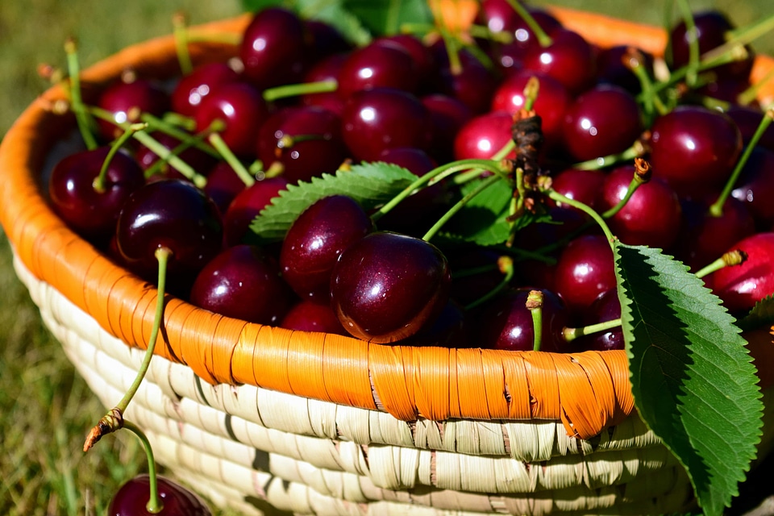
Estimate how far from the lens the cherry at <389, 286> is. Roughly 227 mm from the viewpoint.
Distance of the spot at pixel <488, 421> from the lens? Around 227 mm.
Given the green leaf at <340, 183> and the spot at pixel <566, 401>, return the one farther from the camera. The green leaf at <340, 183>, it's more distant.
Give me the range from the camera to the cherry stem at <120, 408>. Roughly 226 mm from the viewpoint.
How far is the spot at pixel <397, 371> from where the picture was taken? 222 mm, roughly.
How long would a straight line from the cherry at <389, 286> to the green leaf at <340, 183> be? Somewhere around 40 mm.
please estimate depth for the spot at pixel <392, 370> It's about 222 mm away.
